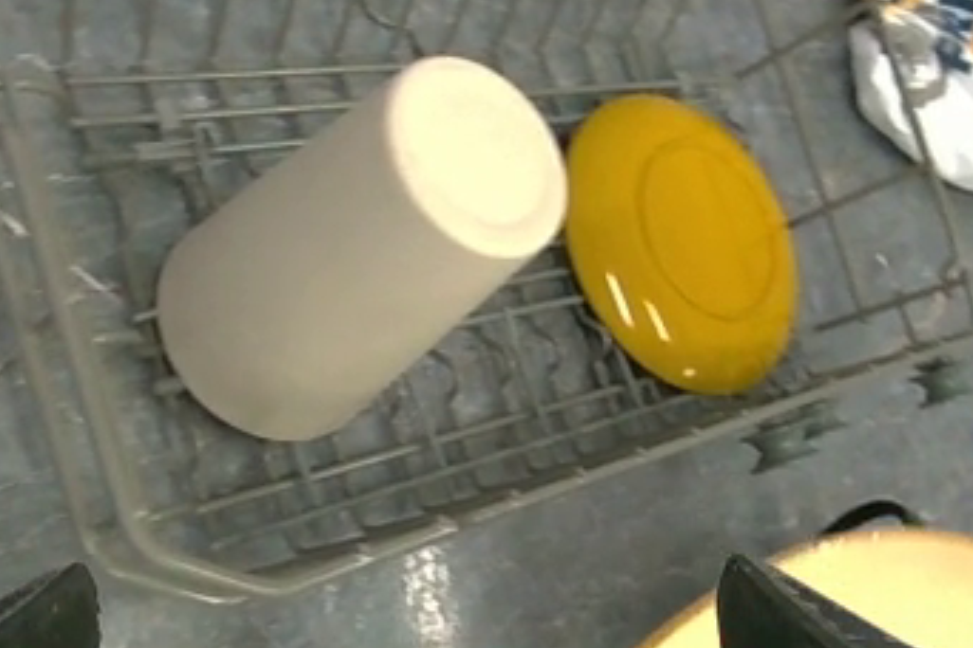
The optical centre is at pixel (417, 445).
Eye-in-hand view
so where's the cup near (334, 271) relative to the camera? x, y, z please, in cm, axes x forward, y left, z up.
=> [31.3, 2.3, 4.9]
